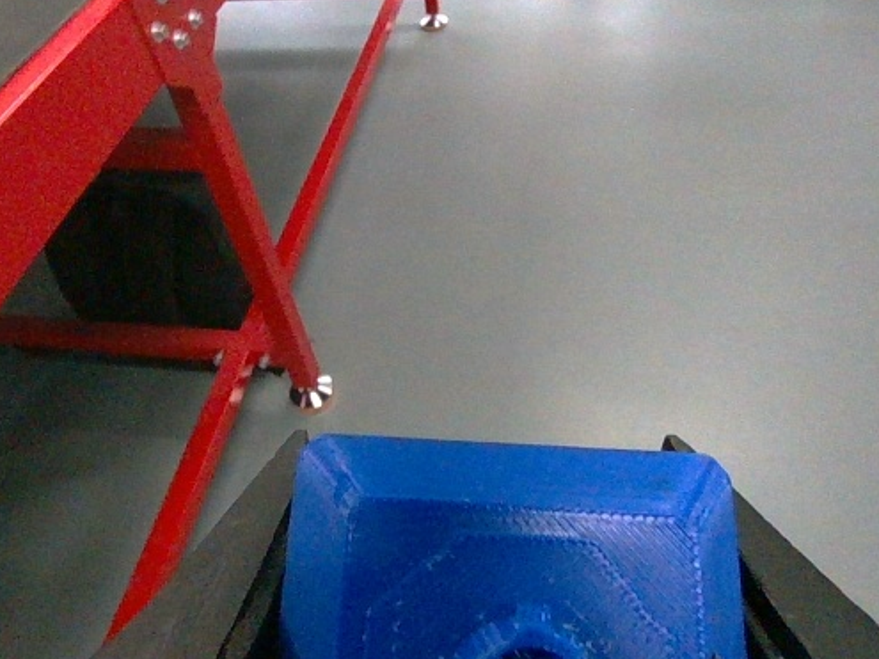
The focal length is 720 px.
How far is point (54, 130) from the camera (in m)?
0.58
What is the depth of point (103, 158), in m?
0.64
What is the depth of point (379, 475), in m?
0.07
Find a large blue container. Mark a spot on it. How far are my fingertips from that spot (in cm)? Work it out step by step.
Where the fingertips would meet: pixel (491, 435), depth: about 10.0 cm
Large blue container: pixel (451, 560), depth: about 6.7 cm
Forward = object depth - fingertip depth = 6.7 - 10.0 = -3.3 cm
Right of the fingertips: about -0.7 cm
Down from the fingertips: about 0.4 cm
Distance = sqrt(forward^2 + right^2 + down^2) = sqrt((-3.3)^2 + (-0.7)^2 + 0.4^2) = 3.4 cm
